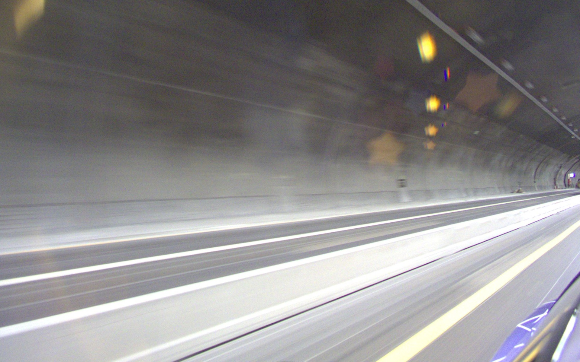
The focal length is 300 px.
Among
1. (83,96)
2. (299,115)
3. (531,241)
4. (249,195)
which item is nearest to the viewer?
(531,241)

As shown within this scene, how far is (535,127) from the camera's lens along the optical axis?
29.7 meters

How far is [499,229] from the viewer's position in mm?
7962

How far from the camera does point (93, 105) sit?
317 inches

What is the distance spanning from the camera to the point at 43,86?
23.9 ft

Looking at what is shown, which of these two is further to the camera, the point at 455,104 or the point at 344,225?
the point at 455,104

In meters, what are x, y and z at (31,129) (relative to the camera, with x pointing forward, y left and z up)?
(7.41, 6.28, 1.14)

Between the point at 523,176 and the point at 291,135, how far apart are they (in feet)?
134

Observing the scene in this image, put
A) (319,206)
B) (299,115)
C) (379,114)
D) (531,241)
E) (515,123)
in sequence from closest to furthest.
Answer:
(531,241)
(299,115)
(319,206)
(379,114)
(515,123)

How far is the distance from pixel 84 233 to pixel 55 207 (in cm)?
106

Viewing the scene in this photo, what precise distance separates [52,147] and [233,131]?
5260mm

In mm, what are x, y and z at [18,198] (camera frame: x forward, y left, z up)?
(7246, 6471, -478)

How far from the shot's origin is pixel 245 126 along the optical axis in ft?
36.6

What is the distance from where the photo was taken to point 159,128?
30.5ft

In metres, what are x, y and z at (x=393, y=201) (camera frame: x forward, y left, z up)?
(17.96, -6.45, -1.38)

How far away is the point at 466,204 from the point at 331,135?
10030mm

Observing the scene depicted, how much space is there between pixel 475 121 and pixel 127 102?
22.8 m

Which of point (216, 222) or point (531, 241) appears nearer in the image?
point (531, 241)

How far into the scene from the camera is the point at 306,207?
522 inches

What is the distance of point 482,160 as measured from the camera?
28.2 m

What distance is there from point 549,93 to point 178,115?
2629 cm

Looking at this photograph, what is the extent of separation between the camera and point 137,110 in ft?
28.7

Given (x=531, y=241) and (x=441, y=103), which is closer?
(x=531, y=241)
